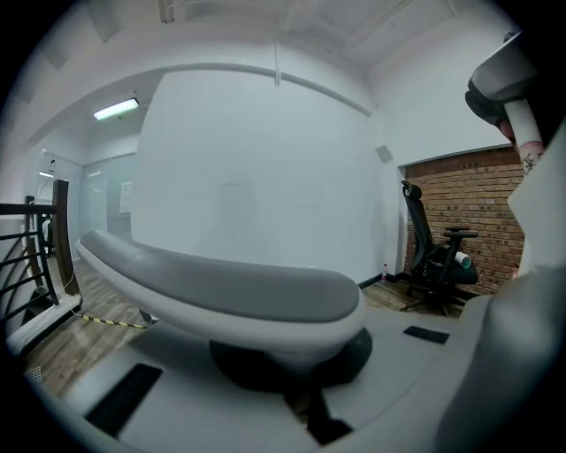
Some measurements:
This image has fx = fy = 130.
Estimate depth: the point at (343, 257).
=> 115.3 cm
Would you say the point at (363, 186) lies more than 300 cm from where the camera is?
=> nope
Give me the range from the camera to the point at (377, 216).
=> 130.9 cm
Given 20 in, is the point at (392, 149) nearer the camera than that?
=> nope
